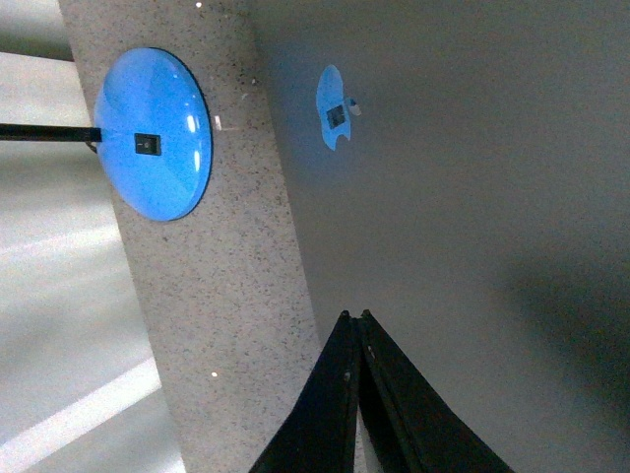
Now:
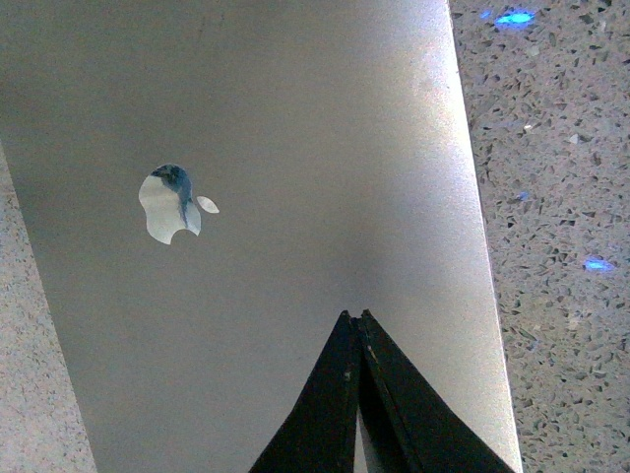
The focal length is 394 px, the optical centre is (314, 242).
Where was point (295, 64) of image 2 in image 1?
out of view
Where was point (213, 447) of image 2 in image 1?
[442, 315]
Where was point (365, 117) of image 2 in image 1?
out of view
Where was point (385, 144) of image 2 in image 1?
out of view
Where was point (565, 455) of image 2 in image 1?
out of view
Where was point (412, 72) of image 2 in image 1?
out of view
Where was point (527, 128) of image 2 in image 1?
out of view
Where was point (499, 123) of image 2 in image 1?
out of view
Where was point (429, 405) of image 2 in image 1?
on the gripper
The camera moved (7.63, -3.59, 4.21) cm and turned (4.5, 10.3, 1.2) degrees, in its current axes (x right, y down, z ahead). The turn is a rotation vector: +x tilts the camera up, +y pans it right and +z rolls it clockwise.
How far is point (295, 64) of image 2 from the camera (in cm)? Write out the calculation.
Same point in image 1: out of view, so can't triangulate
Depth ~ 11.9 cm
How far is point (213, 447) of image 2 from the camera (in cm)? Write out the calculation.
Same point in image 1: (442, 315)
Lens distortion: small
Without the rotation = (442, 315) rotated by (-4.5, -10.3, -1.2) degrees = (370, 342)
Disparity in x = 370 - 213 = 157 px
Pixels from centre = 370 - 314 = 56 px
Depth = (focal length * move right - pixels from centre * move ahead) / disparity = (394 * 7.63 - 56 * 4.21) / 157 = (3006.22 - 235.76) / 157 = 2770.46 / 157 = 17.6 cm
